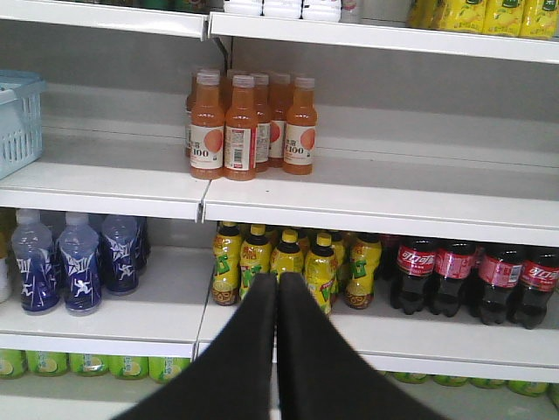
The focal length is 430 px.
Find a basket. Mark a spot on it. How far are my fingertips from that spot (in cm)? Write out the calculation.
Where the fingertips would meet: at (277, 305), depth: about 12.0 cm
Basket: at (20, 87), depth: about 74.4 cm
Forward = object depth - fingertip depth = 74.4 - 12.0 = 62.4 cm
Right of the fingertips: about -43.8 cm
Down from the fingertips: about -21.8 cm
Straight-line distance = sqrt(forward^2 + right^2 + down^2) = sqrt(62.4^2 + (-43.8)^2 + (-21.8)^2) = 79.3 cm
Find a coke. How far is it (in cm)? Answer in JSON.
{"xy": [417, 251], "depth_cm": 93.1}
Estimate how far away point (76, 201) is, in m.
0.731
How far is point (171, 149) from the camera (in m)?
1.005
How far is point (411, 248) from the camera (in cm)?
93.5
